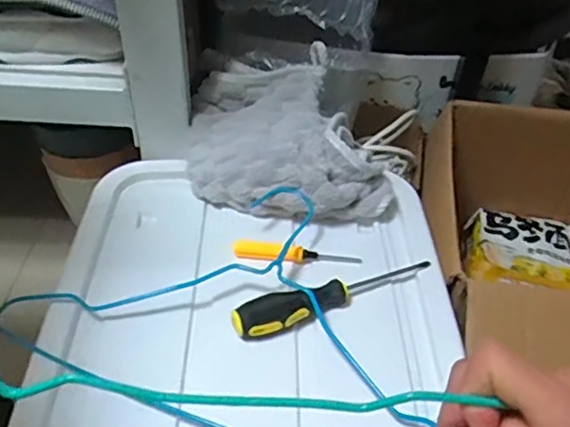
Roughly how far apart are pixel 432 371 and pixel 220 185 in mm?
284

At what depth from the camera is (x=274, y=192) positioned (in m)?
0.611

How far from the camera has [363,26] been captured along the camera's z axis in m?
0.721

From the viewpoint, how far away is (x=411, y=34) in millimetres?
1127

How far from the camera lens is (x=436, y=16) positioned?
41.26 inches

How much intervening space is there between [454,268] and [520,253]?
31.8 centimetres

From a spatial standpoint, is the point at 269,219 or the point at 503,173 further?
the point at 503,173

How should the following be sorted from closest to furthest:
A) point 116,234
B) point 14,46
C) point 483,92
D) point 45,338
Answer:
1. point 45,338
2. point 116,234
3. point 14,46
4. point 483,92

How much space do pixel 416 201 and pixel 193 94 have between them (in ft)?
0.950

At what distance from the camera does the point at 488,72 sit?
2.830ft

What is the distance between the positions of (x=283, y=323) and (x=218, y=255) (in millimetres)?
114

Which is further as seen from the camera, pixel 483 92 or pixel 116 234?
pixel 483 92

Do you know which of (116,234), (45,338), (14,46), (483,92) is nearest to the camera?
(45,338)

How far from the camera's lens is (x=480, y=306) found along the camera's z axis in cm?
55.0

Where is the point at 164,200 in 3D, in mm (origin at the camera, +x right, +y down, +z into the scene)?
(-135, -14, 654)

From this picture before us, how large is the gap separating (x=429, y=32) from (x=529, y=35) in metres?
0.198

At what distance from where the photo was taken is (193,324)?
0.539 meters

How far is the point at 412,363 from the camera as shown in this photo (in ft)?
1.679

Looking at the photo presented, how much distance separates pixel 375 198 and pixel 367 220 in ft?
0.081

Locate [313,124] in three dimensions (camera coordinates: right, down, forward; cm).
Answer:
(3.1, -9.7, 64.0)

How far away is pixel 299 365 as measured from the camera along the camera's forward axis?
522mm

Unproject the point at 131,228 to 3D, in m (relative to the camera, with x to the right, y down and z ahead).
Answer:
(-0.162, 0.015, 0.620)
